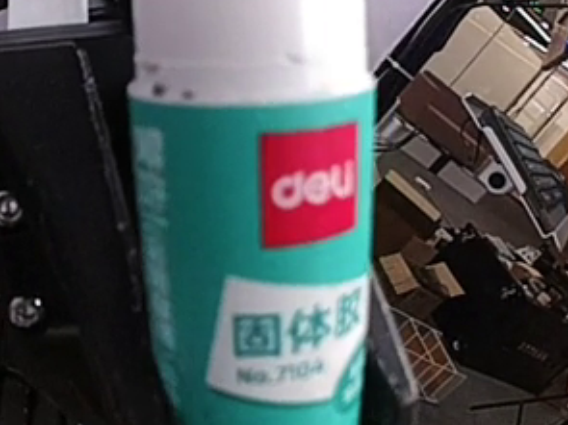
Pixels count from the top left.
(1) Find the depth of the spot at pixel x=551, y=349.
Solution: Roughly 365.3 cm.
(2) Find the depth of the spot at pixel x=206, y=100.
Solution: Roughly 5.3 cm.
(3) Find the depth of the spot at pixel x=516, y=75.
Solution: Roughly 395.7 cm.
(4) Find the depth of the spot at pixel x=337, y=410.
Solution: Roughly 6.8 cm.
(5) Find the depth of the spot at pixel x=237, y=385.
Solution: Roughly 6.3 cm.
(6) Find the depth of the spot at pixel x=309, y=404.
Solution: Roughly 6.5 cm.
